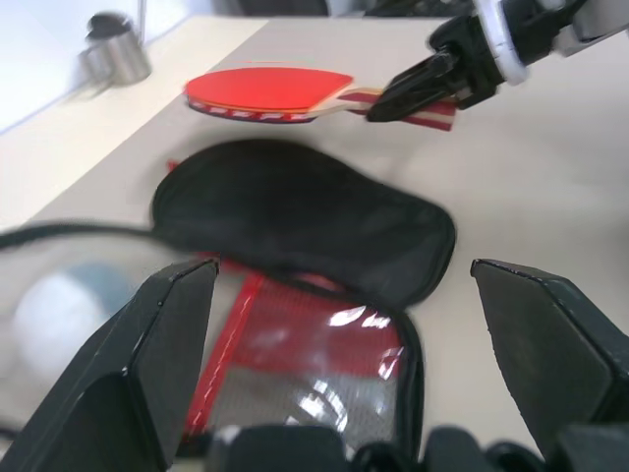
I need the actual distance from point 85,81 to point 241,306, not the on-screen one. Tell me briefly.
A string stretched from point 85,81 to point 241,306 would measure 59 centimetres.
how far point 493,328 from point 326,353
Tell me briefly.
The Euclidean distance from point 493,328 to point 326,353 measures 15 centimetres.
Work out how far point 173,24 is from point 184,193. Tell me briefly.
Straight-line distance, point 173,24 to point 184,193: 57 centimetres.
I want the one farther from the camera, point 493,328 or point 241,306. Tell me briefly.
Seen from the camera, of point 493,328 and point 241,306 the further one is point 241,306.
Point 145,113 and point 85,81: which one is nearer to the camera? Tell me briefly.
Of point 145,113 and point 85,81, the shallower in depth is point 145,113.
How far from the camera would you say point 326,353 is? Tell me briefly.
From where the picture was taken, point 326,353 is about 24 centimetres away.
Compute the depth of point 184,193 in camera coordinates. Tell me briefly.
Seen from the camera, point 184,193 lies at a depth of 37 centimetres.
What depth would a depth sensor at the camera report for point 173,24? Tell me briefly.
In camera coordinates, point 173,24 has a depth of 76 centimetres.
